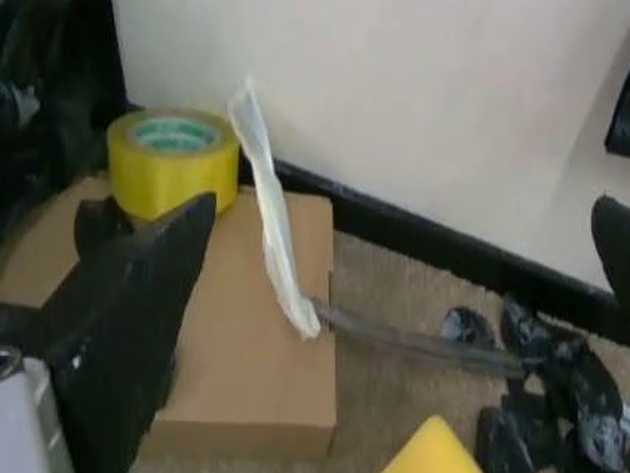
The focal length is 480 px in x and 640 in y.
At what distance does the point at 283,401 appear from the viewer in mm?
400

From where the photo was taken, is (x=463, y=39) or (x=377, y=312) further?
(x=377, y=312)

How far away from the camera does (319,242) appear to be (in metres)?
0.473

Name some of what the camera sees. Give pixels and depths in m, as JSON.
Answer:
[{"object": "flat cardboard box", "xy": [240, 328], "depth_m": 0.420}]

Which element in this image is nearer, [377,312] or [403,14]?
[403,14]

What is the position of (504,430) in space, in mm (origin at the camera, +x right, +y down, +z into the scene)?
(189, 145, 469)

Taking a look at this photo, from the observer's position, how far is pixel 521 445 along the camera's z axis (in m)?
0.466

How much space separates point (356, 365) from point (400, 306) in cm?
7.4

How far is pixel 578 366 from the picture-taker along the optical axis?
1.662 ft

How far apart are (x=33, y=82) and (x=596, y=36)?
44.1cm

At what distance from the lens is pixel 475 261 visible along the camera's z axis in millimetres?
517

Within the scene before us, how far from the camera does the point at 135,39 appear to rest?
478 mm

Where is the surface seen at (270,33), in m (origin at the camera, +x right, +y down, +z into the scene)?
(-0.039, -0.137, 0.432)

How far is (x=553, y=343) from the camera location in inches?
20.35

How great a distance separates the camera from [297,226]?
47.7cm

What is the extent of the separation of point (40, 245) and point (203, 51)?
7.42 inches

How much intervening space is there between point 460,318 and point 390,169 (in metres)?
0.146
